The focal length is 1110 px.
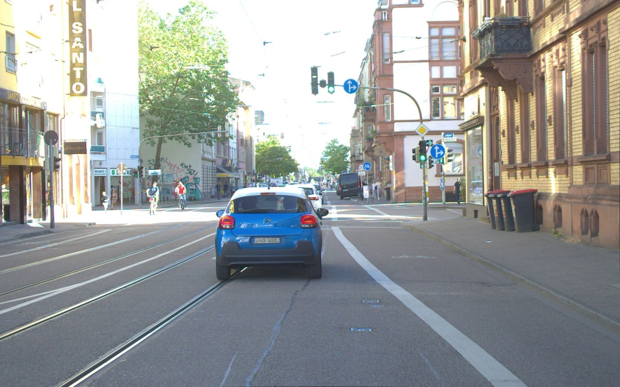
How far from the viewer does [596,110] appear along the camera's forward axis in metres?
22.8

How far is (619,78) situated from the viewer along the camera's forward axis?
2074 cm

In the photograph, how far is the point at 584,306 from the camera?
1322 cm

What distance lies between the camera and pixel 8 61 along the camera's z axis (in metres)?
41.9

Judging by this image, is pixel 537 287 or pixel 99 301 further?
pixel 537 287

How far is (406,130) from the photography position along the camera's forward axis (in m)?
75.9

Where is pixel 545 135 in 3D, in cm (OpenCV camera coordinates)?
(621, -142, 2896)

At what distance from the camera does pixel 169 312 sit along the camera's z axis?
13.6 m

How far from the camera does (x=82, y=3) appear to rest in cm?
5251

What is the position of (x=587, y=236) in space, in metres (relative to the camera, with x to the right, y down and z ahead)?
(5.82, 0.98, 23.02)

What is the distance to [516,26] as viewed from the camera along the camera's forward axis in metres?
28.9

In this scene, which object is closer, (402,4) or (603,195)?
(603,195)

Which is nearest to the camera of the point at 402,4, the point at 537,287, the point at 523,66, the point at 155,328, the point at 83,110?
the point at 155,328

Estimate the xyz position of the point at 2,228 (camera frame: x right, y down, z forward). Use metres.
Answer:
(-11.14, 1.42, 40.34)

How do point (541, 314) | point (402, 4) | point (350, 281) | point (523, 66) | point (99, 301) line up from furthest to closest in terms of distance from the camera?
point (402, 4) → point (523, 66) → point (350, 281) → point (99, 301) → point (541, 314)

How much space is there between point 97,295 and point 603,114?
11.9m

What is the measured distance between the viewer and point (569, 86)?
2633 cm

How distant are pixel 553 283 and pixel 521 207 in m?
12.7

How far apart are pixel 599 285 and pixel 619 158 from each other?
5843 mm

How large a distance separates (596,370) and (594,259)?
415 inches

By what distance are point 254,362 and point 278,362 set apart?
0.20 meters

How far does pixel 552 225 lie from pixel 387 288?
12.5 meters

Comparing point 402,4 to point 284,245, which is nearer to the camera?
point 284,245
